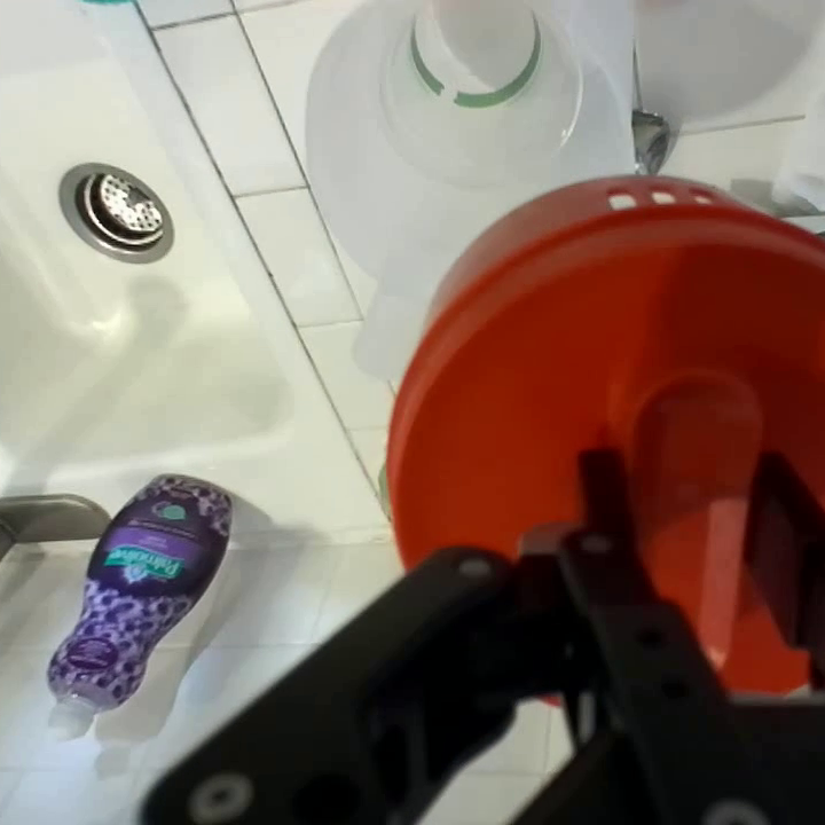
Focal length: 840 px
The estimated depth of the smooth white sink from the camera is 87 centimetres.
The span of the purple soap bottle from edge to edge is 9 centimetres.
